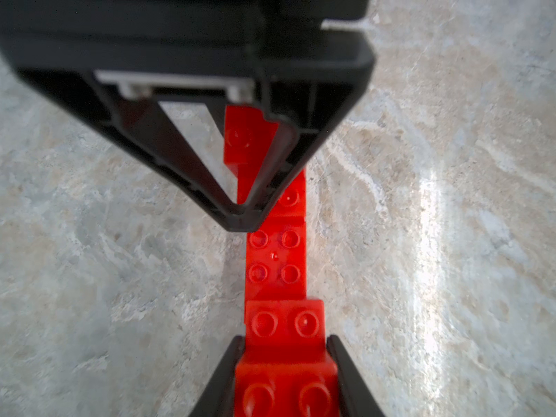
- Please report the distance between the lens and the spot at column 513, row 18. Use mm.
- The spot at column 513, row 18 sits about 169 mm away.
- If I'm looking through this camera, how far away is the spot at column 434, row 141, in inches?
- Its depth is about 6.2 in.
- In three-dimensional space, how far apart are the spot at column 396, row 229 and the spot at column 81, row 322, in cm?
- It comes to 22.2 cm.
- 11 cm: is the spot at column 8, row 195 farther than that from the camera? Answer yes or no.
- yes
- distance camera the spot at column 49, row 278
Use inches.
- About 6.8 in.
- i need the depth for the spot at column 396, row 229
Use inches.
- 5.9 in or so.
